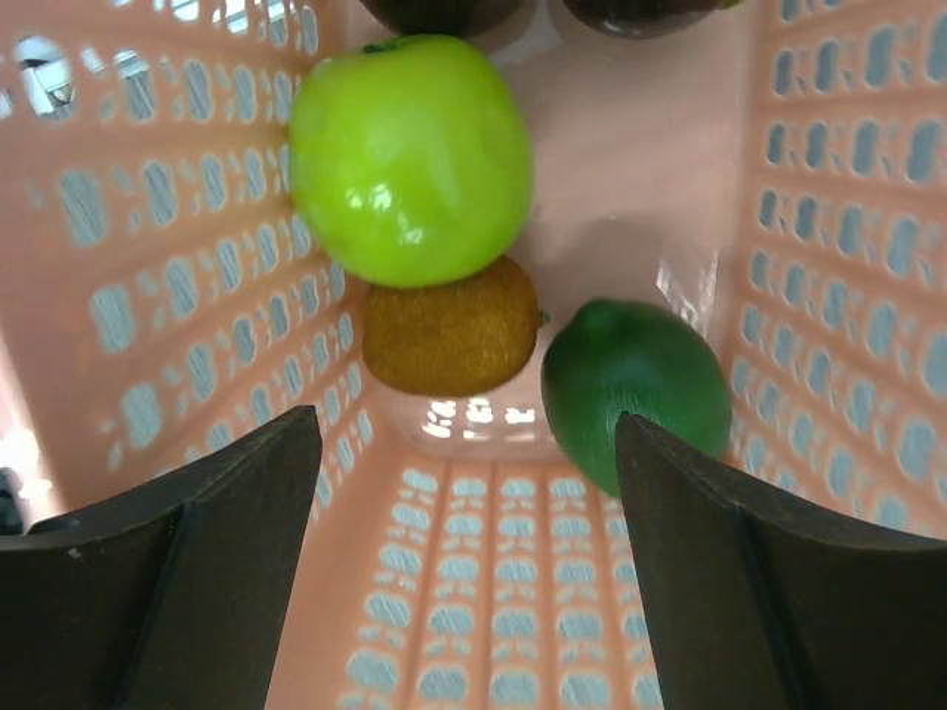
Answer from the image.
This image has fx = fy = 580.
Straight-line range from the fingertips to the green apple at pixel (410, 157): 3 inches.
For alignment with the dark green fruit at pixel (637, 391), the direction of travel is right.
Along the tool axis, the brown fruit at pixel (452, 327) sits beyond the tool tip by 2 inches.
